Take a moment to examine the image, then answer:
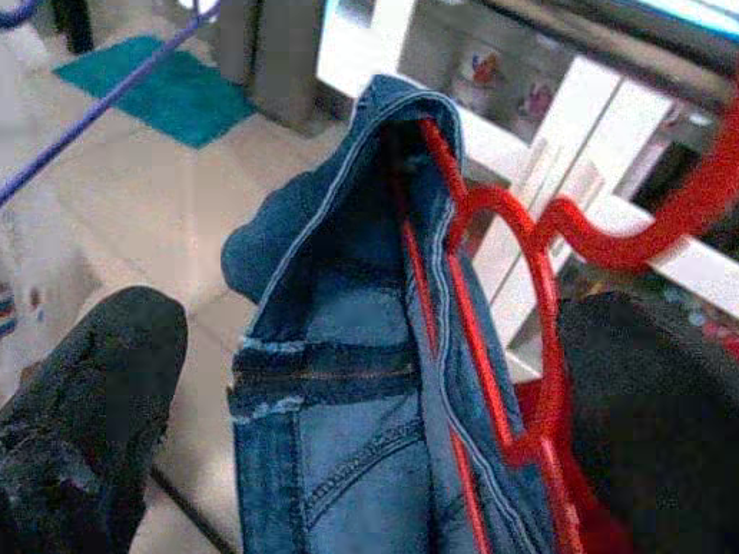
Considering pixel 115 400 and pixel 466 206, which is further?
pixel 466 206

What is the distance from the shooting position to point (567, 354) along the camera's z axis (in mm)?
105

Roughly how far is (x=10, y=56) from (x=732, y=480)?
1.715 feet

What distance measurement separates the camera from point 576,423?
0.096 meters

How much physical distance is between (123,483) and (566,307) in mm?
83

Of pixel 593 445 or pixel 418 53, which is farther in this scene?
pixel 418 53

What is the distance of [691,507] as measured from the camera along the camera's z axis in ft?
0.237

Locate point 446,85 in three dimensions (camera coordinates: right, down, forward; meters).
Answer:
(0.128, -0.327, 0.985)

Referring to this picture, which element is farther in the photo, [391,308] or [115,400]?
[391,308]

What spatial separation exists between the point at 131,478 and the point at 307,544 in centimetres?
17.5

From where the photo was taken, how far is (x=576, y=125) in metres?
0.750

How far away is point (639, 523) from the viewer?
0.082 metres

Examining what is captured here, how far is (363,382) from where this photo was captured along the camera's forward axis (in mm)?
232

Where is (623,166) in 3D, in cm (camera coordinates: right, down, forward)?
(31.9, -13.9, 74.2)

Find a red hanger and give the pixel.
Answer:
[487,295]

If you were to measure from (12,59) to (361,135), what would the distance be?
397 mm

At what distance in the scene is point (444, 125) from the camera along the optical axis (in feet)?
0.635

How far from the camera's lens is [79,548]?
0.061 m
